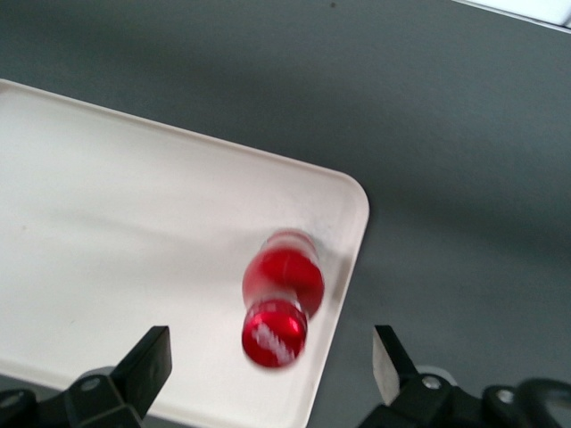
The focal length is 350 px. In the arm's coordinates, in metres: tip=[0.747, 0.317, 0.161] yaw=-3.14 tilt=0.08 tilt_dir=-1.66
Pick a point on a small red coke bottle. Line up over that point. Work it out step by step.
Small red coke bottle: pixel (277, 296)
Spot straight below the gripper: (268, 332)
Error right in the picture ≈ 0.004 m
Error up in the picture ≈ 0.017 m
Picture right, in the arm's axes = (cos(yaw), sin(yaw)) = (cos(-3.14), sin(-3.14)) = (-1.000, -0.002)
Picture up, in the arm's axes = (-sin(yaw), cos(yaw)) = (0.002, -1.000)
Move = error right × picture right + error up × picture up = 0.004 × (-1.000, -0.002) + 0.017 × (0.002, -1.000) = (-0.004, -0.017) m
New position = tip + move = (0.747, 0.317) + (-0.004, -0.017) = (0.743, 0.300) m
Length of the move = √((-0.004)² + (-0.017)²) = 0.017 m
Lined up to begin with (within 0.02 m)? 0.017 < 0.02, so yes
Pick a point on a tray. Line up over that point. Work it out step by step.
Tray: pixel (136, 218)
Spot straight below the gripper: (268, 332)
Error right in the picture ≈ -0.134 m
Error up in the picture ≈ 0.043 m
Picture right, in the arm's axes = (cos(yaw), sin(yaw)) = (cos(-3.14), sin(-3.14)) = (-1.000, -0.002)
Picture up, in the arm's axes = (-sin(yaw), cos(yaw)) = (0.002, -1.000)
Move = error right × picture right + error up × picture up = -0.134 × (-1.000, -0.002) + 0.043 × (0.002, -1.000) = (0.134, -0.043) m
New position = tip + move = (0.747, 0.317) + (0.134, -0.043) = (0.881, 0.274) m
Length of the move = √(0.134² + (-0.043)²) = 0.141 m
Lined up to begin with (within 0.02 m)? 0.141 ≥ 0.02, so no
